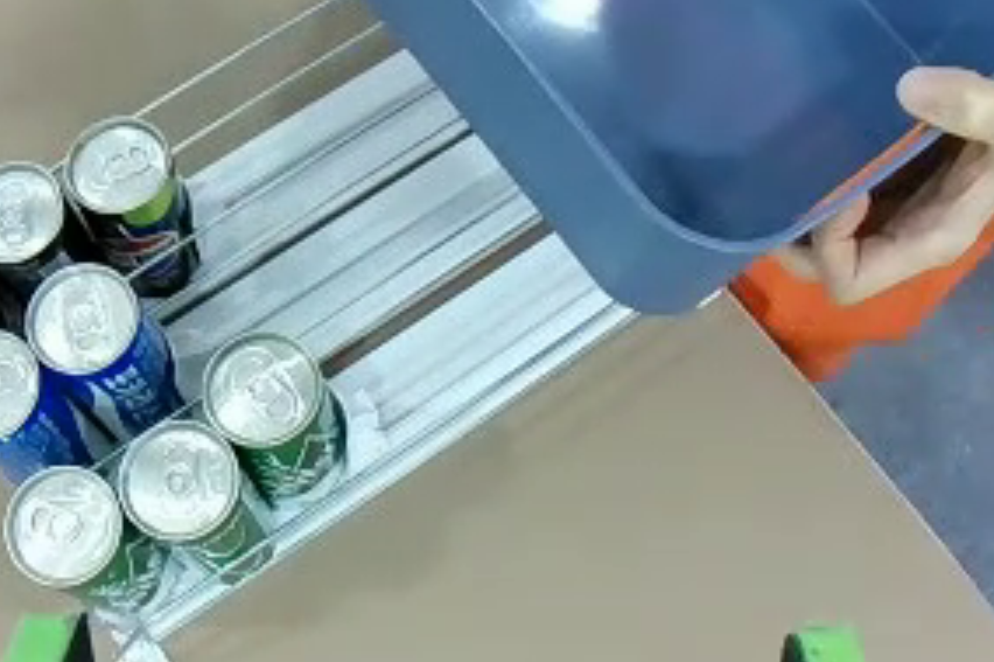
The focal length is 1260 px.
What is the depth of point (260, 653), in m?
0.629
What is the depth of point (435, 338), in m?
0.681
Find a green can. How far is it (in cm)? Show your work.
Pixel: (71, 534)
Opposite edges: (64, 590), (111, 485)
Size in the image = sqrt((111 - 64)^2 + (590 - 485)^2) = 115 px
Physical size ≈ 4.9 cm
Distance from the camera = focal length * physical size / size in the image = 1260 * 4.9 / 115 = 53.7 cm
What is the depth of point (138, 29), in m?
0.762
